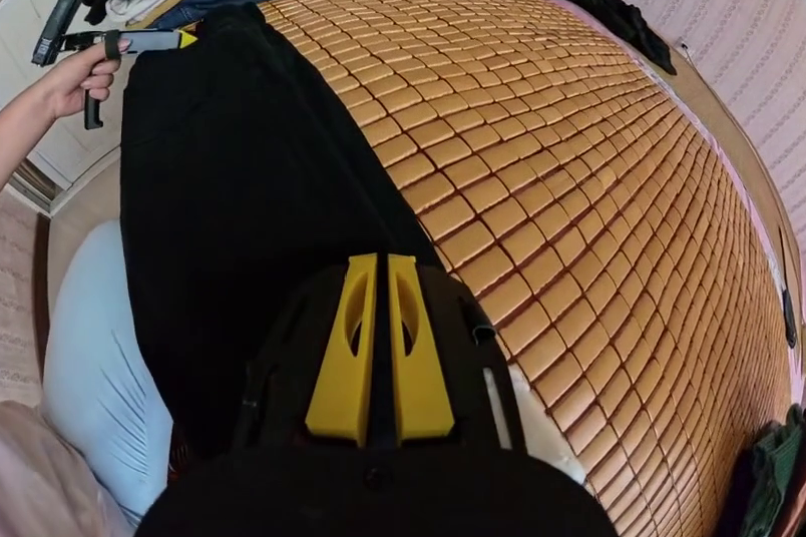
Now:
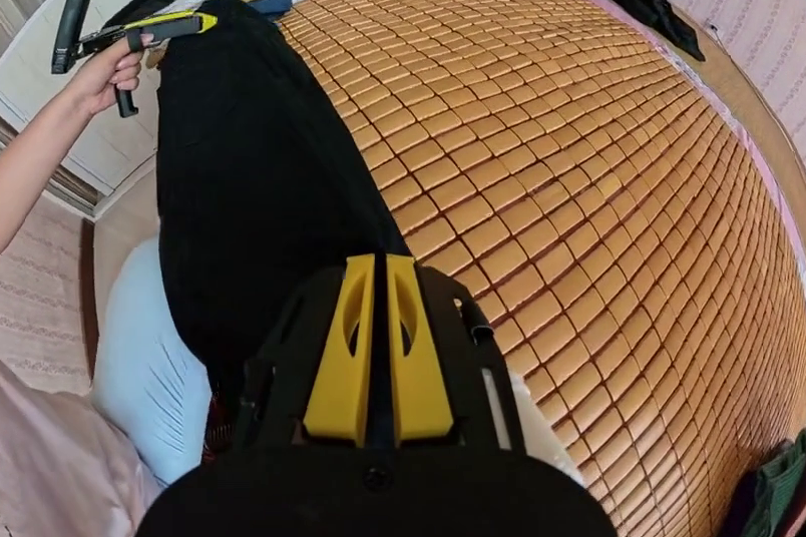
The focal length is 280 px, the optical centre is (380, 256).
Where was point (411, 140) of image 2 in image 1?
[419, 118]
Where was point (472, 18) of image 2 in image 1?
[467, 16]
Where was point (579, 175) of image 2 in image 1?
[579, 166]
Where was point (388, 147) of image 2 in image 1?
[395, 123]
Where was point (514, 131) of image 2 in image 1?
[518, 119]
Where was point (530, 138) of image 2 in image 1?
[533, 128]
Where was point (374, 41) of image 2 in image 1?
[371, 25]
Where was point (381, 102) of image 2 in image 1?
[384, 80]
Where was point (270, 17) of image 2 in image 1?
out of view
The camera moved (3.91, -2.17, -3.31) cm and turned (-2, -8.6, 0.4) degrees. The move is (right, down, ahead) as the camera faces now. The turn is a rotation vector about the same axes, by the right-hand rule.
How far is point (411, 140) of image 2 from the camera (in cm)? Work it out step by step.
In image 1: (419, 118)
Lens distortion: too large to triangulate
Depth by eye ≈ 25.8 cm
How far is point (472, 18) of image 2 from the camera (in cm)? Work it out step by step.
In image 1: (467, 16)
Lens distortion: too large to triangulate
Depth by eye ≈ 33.7 cm
